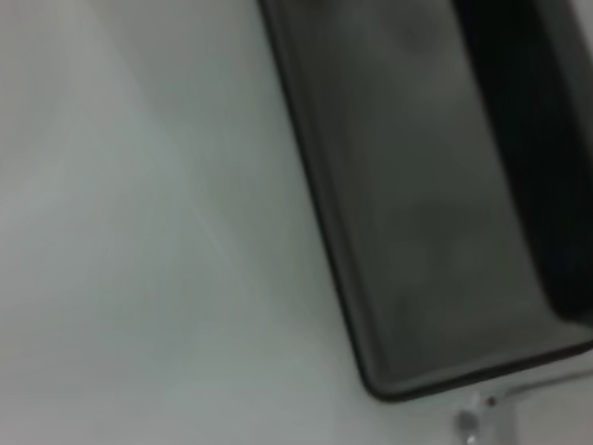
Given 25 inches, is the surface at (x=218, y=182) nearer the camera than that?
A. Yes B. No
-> A.
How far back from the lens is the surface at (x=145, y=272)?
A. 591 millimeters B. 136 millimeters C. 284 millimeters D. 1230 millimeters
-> C.
